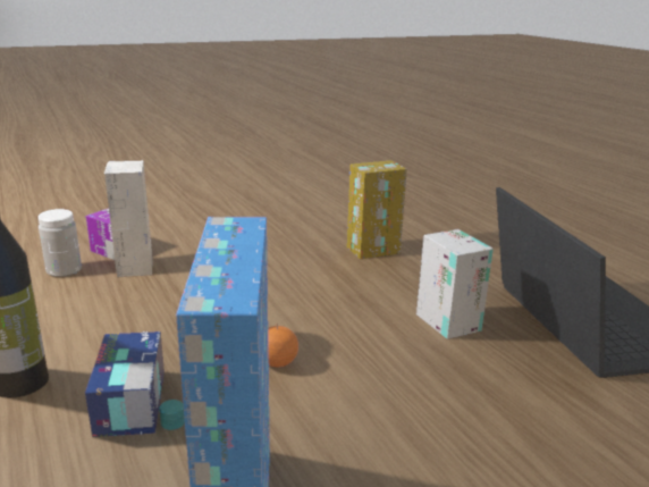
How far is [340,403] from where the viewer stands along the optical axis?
0.867 meters

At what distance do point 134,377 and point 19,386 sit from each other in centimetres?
18.3

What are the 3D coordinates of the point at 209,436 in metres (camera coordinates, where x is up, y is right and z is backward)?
(-0.153, -0.091, -0.509)

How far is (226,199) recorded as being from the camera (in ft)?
5.407

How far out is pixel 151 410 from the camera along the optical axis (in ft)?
2.576

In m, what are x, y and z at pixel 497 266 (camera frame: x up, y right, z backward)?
(-0.046, 0.344, -1.303)

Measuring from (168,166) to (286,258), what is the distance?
0.755 meters

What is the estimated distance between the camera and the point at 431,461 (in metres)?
0.766

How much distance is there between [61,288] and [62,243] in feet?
0.273

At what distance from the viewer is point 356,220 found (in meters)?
1.308

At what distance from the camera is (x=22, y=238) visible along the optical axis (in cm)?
137.4

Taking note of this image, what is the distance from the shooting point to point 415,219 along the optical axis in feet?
5.059

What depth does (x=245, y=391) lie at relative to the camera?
49.5 centimetres

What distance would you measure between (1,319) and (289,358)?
381mm

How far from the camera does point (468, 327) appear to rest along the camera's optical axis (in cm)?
104.3

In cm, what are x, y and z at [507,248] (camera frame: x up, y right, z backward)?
(-0.8, 32.0, -114.6)
